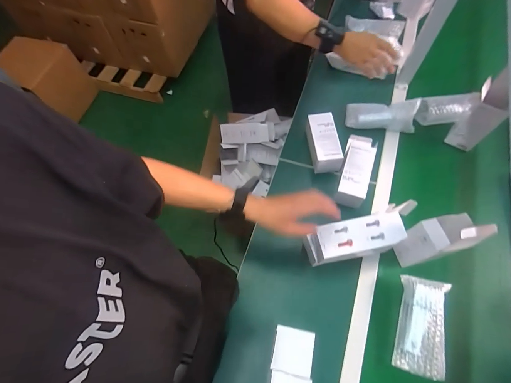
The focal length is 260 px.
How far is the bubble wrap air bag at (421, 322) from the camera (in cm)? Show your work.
Endpoints: (428, 279), (417, 376)
Real size ≈ 22.0 cm
Apparent size = sqrt((428 - 417)^2 + (376 - 279)^2) = 98 px
Distance = focal length * real size / apparent size = 260 * 22.0 / 98 = 58.4 cm
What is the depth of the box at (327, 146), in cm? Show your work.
Endpoints: (319, 113), (331, 172)
Real size ≈ 18.2 cm
Apparent size = sqrt((331 - 319)^2 + (172 - 113)^2) = 60 px
Distance = focal length * real size / apparent size = 260 * 18.2 / 60 = 78.9 cm
